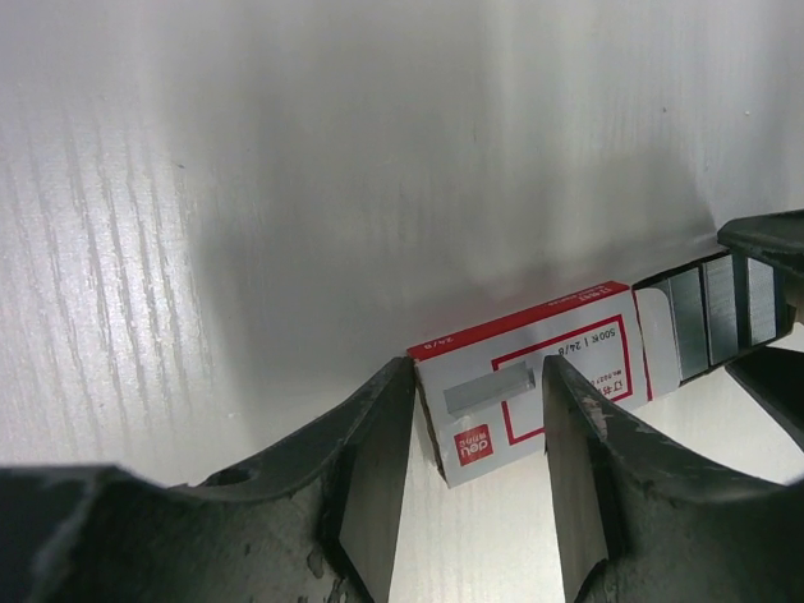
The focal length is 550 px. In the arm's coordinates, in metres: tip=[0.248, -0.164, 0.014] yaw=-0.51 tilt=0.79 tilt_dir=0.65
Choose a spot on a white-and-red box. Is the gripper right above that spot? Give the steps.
White-and-red box: pixel (479, 366)
Spot straight below the gripper: (475, 367)
Offset right in the image ≈ 0.001 m
Offset up in the image ≈ 0.000 m
Image right, in the arm's axes = (cos(yaw), sin(yaw)) = (cos(-0.51), sin(-0.51)) = (0.873, -0.488)
Image up, in the arm's axes = (-sin(yaw), cos(yaw)) = (0.488, 0.873)
Move = offset right * image right + offset up * image up = 0.001 * (0.873, -0.488) + 0.000 * (0.488, 0.873) = (0.001, 0.000) m
Goal = tip + move = (0.248, -0.164) + (0.001, 0.000) = (0.249, -0.164) m
Distance to move = sqrt(0.001^2 + 0.000^2) = 0.001 m
Lined up (within 0.02 m)? 0.001 < 0.02, so yes
